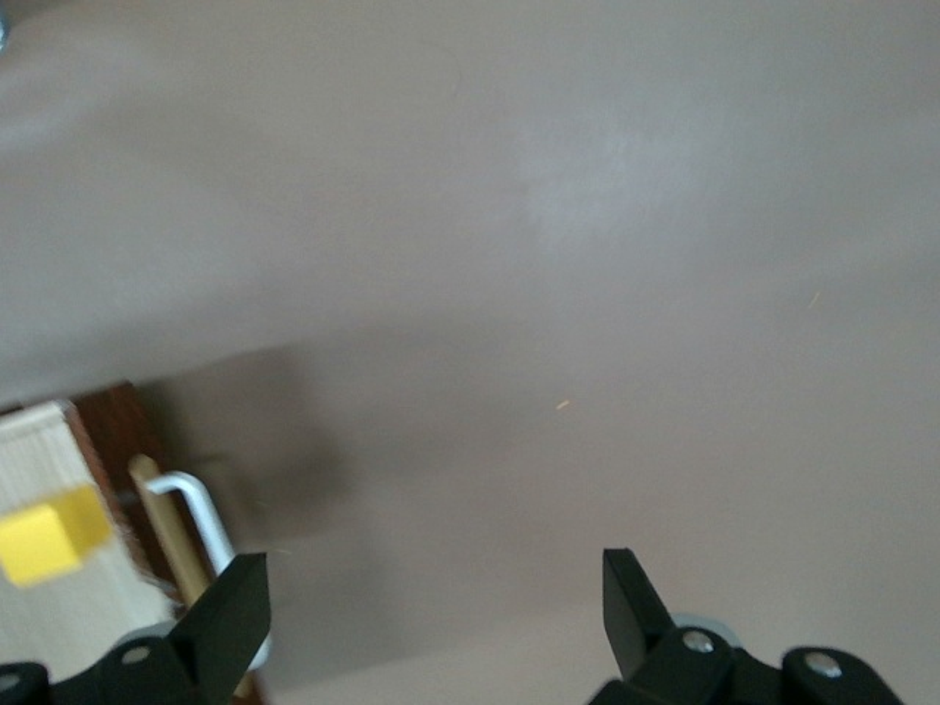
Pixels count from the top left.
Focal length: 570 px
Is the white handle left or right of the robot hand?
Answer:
Left.
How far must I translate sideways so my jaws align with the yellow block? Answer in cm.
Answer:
Left 29.3 cm.
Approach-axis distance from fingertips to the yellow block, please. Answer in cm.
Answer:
23.3 cm.
